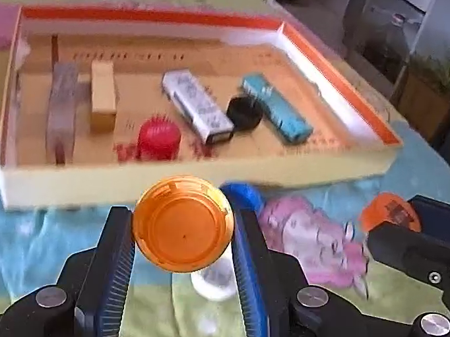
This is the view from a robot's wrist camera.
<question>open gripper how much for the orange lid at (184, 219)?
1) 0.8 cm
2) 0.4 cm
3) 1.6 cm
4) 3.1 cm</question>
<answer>4</answer>
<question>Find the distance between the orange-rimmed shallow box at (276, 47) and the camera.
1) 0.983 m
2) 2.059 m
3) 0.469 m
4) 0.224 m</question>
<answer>3</answer>
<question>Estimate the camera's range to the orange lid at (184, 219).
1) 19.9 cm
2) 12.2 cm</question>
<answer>2</answer>
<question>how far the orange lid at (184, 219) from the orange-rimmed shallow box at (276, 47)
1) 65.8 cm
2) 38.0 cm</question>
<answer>2</answer>
